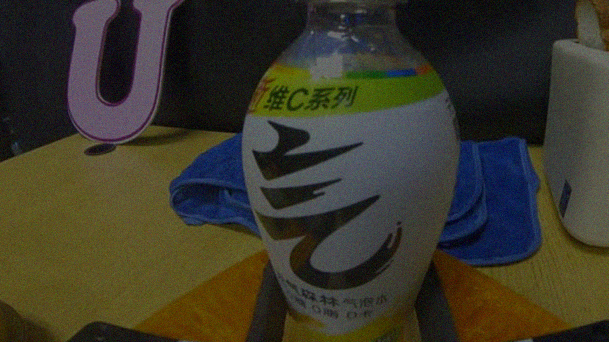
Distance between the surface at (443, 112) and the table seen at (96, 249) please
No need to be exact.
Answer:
35 centimeters.
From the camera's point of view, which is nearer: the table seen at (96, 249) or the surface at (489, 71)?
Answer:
The table seen at (96, 249).
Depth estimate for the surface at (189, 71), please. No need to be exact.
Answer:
56 centimeters.
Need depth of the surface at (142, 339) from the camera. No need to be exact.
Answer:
8 centimeters.
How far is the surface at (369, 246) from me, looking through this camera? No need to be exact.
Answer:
9 centimeters.
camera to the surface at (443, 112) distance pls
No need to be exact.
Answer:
9 centimeters.
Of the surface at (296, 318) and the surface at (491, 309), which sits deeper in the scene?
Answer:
The surface at (296, 318).
